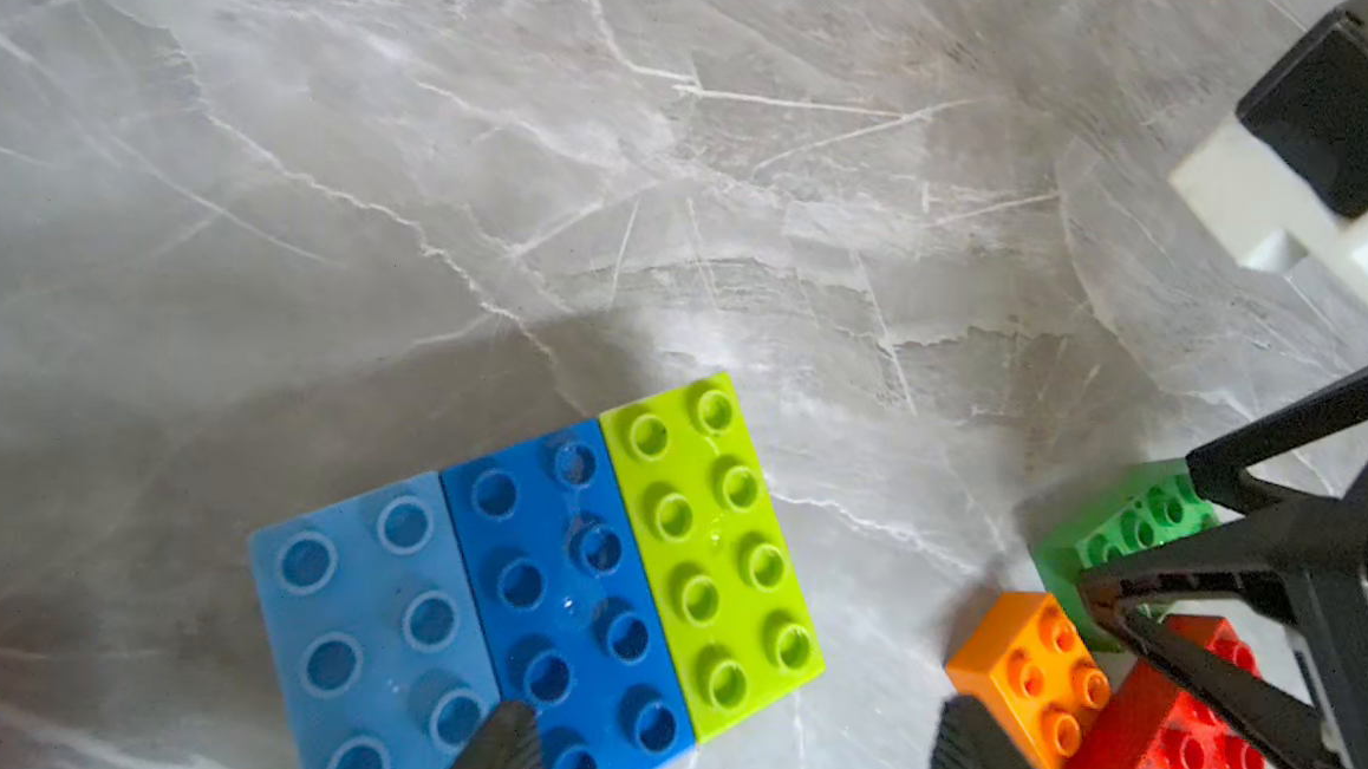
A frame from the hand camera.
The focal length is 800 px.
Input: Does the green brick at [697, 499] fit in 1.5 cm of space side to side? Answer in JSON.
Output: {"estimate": false}
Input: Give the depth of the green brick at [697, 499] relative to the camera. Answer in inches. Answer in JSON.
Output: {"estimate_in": 6.6}
